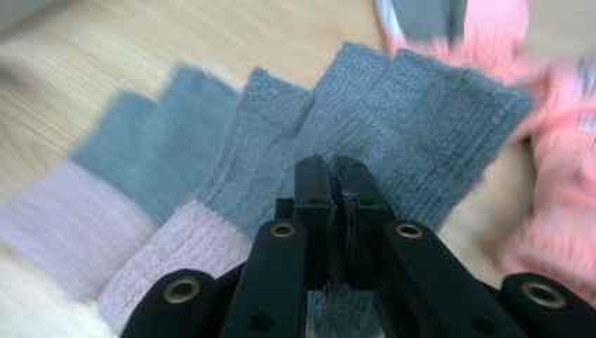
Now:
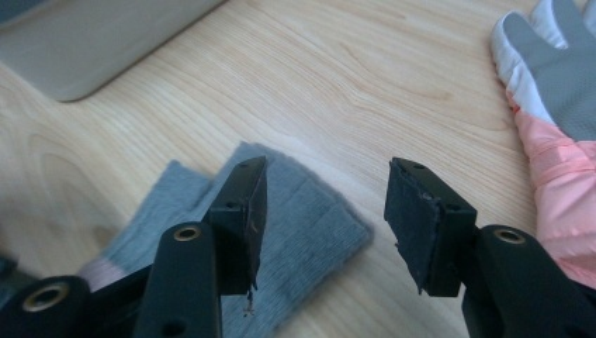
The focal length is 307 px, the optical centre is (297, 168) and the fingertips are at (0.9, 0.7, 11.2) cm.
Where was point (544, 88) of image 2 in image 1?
[400, 15]
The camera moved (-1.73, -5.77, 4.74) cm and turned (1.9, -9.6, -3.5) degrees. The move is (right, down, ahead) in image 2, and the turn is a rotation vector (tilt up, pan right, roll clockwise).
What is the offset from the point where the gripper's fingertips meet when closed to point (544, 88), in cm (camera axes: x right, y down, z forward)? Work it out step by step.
In image 1: (400, 15)
Lens distortion: small
With the camera's turn undone = (400, 15) rotated by (-1.9, 9.6, 3.5) degrees = (469, 25)
Parallax in x = 469 − 544 = -75 px
Pixels from centre = 469 − 297 = 172 px
Depth = (focal length × move right − pixels from centre × move ahead) ÷ parallax = (307 × (-1.73) − 172 × 4.74) ÷ (-75) = (-531.11 − 815.28) ÷ (-75) = -1346.39 ÷ (-75) = 18.0 cm
Right of the camera ≈ 14.7 cm
Down from the camera ≈ -4.8 cm
From the fingertips = (right, down, depth) − fingertips = (14.7, -4.8, 18.0) − (0.9, 0.7, 11.2) = (13.8, -5.5, 6.8) cm
If I closed now, would that point be between the fingertips? no
